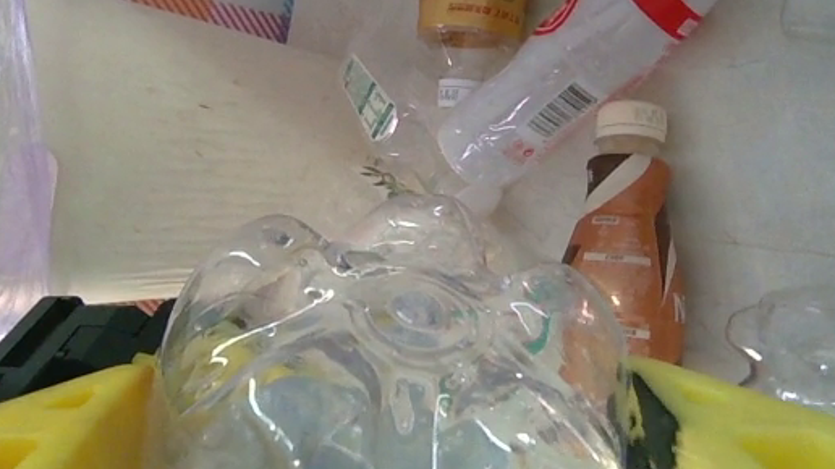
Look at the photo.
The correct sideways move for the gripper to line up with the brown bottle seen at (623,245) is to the right.
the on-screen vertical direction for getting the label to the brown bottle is down
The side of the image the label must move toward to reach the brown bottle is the right.
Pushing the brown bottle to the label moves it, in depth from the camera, farther
